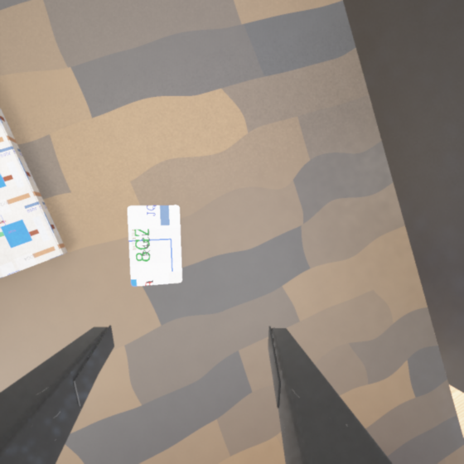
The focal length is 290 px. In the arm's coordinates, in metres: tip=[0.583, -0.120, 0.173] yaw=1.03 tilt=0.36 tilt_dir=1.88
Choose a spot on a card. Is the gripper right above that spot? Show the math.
Card: at (154, 244)
Where the gripper would land: (173, 259)
Error right in the picture ≈ -0.021 m
Error up in the picture ≈ 0.017 m
Picture right, in the arm's axes = (cos(yaw), sin(yaw)) = (cos(1.03), sin(1.03)) = (0.515, 0.857)
Picture up, in the arm's axes = (-sin(yaw), cos(yaw)) = (-0.857, 0.515)
Move = error right × picture right + error up × picture up = -0.021 × (0.515, 0.857) + 0.017 × (-0.857, 0.515) = (-0.025, -0.009) m
New position = tip + move = (0.583, -0.120) + (-0.025, -0.009) = (0.558, -0.129) m
Length of the move = √((-0.025)² + (-0.009)²) = 0.027 m
Lined up (within 0.02 m)? 0.027 ≥ 0.02, so no
